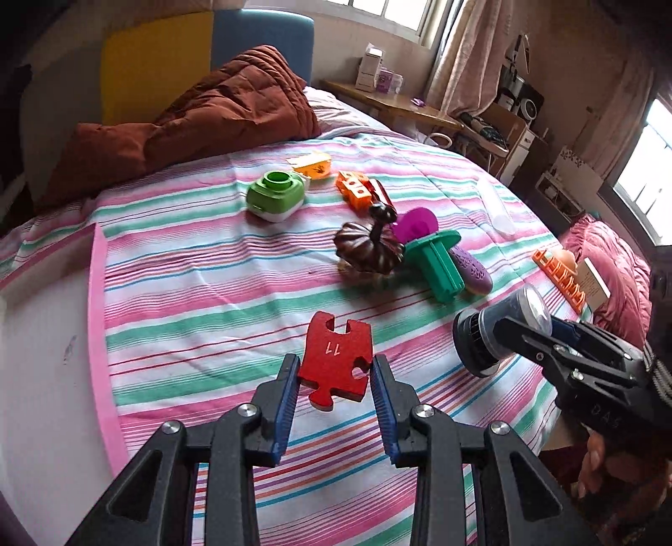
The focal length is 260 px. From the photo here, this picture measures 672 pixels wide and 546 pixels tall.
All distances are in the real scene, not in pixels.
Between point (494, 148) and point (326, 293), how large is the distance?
5.815 feet

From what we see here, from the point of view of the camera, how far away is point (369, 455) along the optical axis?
0.139 meters

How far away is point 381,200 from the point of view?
29.4cm

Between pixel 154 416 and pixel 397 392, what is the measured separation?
14.8 cm

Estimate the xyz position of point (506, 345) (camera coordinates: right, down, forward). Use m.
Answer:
(0.113, 0.034, 0.138)

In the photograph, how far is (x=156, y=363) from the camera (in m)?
0.143

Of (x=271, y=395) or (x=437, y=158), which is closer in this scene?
(x=271, y=395)

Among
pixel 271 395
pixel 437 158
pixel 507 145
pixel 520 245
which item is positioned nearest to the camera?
pixel 271 395

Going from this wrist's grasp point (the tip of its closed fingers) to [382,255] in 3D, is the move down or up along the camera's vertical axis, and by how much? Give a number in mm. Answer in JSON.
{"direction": "up", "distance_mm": 66}

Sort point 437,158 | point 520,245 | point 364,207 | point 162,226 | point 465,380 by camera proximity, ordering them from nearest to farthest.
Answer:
point 465,380
point 162,226
point 364,207
point 520,245
point 437,158

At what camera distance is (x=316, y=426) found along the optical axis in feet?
0.479

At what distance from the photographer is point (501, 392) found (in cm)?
18.3

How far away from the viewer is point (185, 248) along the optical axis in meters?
0.210

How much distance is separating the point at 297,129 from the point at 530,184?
2.523 meters

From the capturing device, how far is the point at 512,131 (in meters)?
1.367

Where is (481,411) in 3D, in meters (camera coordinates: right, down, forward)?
(0.121, 0.097, 0.169)

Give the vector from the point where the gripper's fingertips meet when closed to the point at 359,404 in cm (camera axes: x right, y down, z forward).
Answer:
(1.7, 3.9, 3.0)

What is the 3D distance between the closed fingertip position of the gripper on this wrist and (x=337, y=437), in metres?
0.057

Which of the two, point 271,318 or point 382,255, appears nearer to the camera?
point 271,318

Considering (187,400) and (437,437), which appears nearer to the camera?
(437,437)

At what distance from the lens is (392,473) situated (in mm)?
132

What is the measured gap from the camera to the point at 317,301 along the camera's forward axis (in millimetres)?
208

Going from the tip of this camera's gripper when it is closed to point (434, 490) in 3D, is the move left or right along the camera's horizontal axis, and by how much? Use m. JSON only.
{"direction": "right", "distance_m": 0.023}

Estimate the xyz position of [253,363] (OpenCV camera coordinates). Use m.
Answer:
(-0.054, 0.047, 0.164)

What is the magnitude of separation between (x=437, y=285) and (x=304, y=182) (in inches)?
7.29

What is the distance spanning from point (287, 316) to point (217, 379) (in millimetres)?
71

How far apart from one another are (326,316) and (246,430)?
75mm
